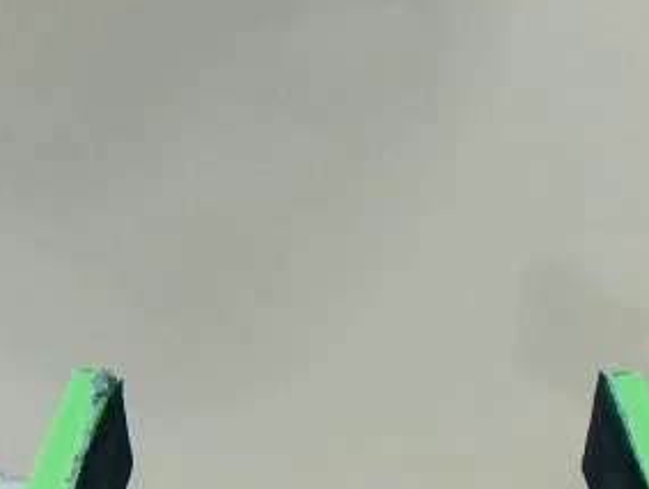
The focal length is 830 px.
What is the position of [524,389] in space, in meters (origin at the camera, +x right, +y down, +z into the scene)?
(0.090, 0.066, 0.364)

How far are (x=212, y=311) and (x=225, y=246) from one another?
0.030 metres

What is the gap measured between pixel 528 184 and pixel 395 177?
2.41 inches

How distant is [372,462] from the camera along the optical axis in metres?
0.367

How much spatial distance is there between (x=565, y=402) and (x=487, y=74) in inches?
6.12

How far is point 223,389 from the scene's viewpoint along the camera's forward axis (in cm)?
37.3

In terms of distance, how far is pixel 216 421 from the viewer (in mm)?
373

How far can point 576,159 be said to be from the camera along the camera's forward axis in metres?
0.367

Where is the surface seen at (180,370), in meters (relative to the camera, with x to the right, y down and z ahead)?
(-0.067, 0.059, 0.375)

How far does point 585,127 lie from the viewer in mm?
367

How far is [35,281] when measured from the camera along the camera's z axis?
38.2 centimetres

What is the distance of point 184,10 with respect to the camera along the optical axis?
0.384 m

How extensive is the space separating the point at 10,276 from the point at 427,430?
0.211m

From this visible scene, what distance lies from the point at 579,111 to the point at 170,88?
193mm

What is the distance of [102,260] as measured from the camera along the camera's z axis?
1.248ft

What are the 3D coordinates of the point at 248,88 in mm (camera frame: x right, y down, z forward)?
(-35, -73, 380)

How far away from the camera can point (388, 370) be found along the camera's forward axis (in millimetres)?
369

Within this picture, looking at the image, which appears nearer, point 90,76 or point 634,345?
point 634,345

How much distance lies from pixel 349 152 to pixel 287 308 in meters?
0.076
